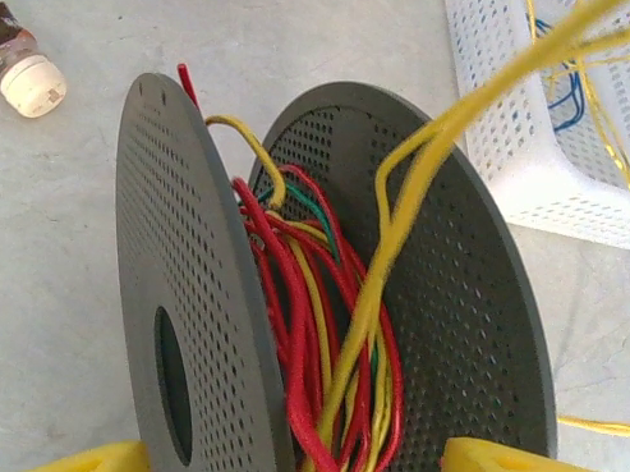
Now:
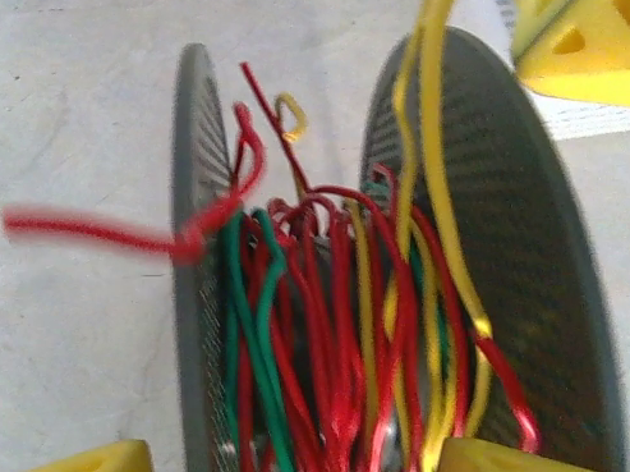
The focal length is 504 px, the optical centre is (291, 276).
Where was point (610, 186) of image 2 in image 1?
[554, 271]
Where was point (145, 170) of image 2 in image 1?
[222, 139]
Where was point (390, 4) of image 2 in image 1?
[429, 86]
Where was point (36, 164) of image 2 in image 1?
[124, 97]
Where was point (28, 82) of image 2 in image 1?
[130, 26]
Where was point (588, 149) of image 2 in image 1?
[544, 240]
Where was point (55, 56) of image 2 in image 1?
[159, 15]
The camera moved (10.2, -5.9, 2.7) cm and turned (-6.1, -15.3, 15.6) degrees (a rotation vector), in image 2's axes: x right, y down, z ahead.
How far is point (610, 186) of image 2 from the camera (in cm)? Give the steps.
Match in image 1: (554, 271)
Lens distortion: small
Corrected for the turn = (554, 271) rotated by (6.1, 15.3, -15.6) degrees = (741, 103)
Parallax in x = 741 − 610 = 131 px
Pixels from centre = 741 − 291 = 450 px
Depth = (focal length × move right − pixels from centre × move ahead) / parallax = (504 × 10.2 − 450 × 2.7) / 131 = (5140.8 − 1215) / 131 = 3925.8 / 131 = 30.0 cm
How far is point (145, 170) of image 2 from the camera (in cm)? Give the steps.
Match in image 1: (222, 139)
Lens distortion: small
Corrected for the turn = (222, 139) rotated by (6.1, 15.3, -15.6) degrees = (313, 88)
Parallax in x = 313 − 145 = 168 px
Pixels from centre = 313 − 291 = 22 px
Depth = (focal length × move right − pixels from centre × move ahead) / parallax = (504 × 10.2 − 22 × 2.7) / 168 = (5140.8 − 59.4) / 168 = 5081.4 / 168 = 30.2 cm
